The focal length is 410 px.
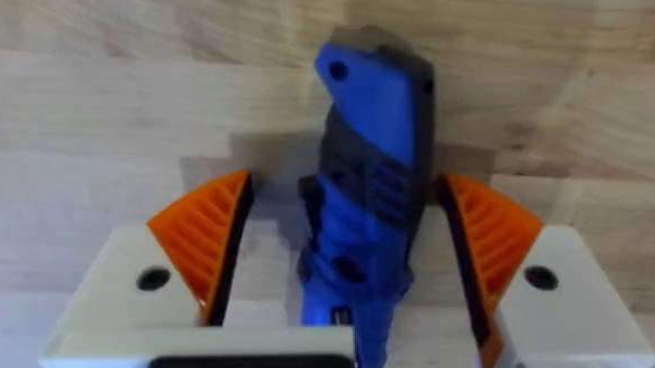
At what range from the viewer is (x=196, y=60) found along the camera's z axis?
17.9cm

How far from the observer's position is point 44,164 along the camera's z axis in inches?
8.06

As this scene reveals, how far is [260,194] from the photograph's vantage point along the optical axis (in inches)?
8.35

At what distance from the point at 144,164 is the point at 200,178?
28 mm

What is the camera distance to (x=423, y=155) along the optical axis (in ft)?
0.620

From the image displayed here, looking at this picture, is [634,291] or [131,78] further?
[634,291]

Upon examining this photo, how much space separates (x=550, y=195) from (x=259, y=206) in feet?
0.499

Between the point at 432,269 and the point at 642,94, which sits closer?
the point at 642,94

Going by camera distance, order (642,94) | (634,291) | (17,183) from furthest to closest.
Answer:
(634,291) → (17,183) → (642,94)

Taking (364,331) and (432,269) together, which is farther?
(432,269)

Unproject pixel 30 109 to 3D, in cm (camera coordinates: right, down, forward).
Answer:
(-13.7, -3.4, 19.1)

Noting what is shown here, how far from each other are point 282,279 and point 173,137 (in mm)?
100

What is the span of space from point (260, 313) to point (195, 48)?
0.520ft

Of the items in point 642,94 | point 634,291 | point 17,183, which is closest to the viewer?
point 642,94

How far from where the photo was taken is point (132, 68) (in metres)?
0.181

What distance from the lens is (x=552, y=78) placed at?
180 mm

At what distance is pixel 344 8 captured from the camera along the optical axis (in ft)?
0.550

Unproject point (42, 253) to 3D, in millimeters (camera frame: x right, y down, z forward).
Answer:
(-159, 39, 232)

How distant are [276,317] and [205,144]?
0.389 feet

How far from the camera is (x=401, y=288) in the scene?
20.9 centimetres

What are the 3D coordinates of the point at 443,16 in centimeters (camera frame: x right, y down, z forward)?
(4.9, -7.1, 16.8)

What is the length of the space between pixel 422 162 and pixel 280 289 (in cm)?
11.5

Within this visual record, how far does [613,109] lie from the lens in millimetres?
187
